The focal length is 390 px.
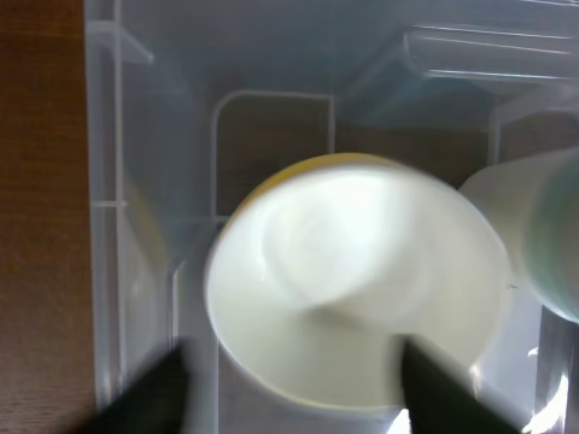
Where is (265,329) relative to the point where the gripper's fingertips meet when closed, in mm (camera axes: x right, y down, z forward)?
(-12, 20, 93)

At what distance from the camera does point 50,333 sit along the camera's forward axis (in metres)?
0.234

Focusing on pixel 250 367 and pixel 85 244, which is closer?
pixel 250 367

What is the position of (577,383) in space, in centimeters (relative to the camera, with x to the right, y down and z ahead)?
(20.1, 11.7, 26.5)

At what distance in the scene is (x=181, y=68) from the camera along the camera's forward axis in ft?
0.737

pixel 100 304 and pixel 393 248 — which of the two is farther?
pixel 100 304

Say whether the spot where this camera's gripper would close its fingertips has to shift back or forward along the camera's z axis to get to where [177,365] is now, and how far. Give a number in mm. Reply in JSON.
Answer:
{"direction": "back", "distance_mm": 17}

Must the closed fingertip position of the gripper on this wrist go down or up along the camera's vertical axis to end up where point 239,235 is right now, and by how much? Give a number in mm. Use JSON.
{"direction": "up", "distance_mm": 26}

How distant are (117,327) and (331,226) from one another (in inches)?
5.75

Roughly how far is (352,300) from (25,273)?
0.188 m

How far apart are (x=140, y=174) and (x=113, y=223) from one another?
3.3 centimetres

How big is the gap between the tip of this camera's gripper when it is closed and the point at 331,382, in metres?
0.105

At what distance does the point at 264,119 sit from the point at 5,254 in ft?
0.554

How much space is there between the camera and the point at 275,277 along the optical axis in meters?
0.191

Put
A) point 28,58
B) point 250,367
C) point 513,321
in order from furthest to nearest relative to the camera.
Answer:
point 513,321
point 28,58
point 250,367

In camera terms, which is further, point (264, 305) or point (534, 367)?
point (534, 367)

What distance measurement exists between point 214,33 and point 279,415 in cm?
23.7

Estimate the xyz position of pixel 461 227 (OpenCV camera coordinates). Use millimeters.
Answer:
(78, 5, 175)

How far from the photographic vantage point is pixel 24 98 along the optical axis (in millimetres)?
220

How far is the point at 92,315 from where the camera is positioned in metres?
0.235

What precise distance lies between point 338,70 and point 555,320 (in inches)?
8.65

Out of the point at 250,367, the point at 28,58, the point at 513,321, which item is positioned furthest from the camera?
the point at 513,321

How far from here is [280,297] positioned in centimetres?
19.4

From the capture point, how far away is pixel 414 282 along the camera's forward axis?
0.196 metres

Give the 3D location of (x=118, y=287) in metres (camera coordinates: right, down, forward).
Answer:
(-0.101, 0.042, 0.234)

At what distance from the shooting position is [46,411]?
23.8cm

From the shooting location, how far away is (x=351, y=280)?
0.655ft
